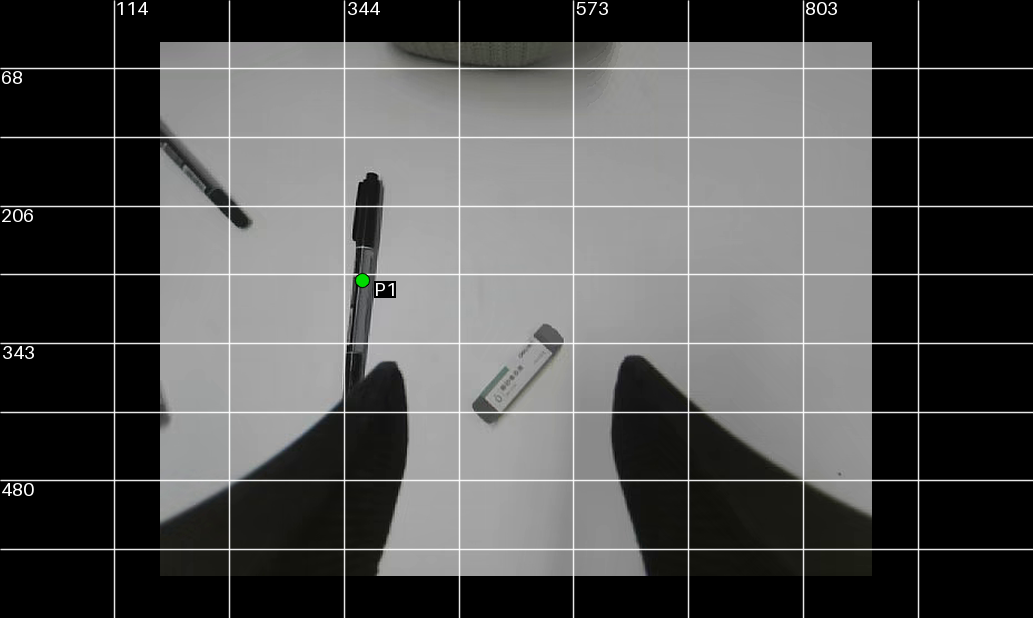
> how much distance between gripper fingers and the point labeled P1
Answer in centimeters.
21.9 cm
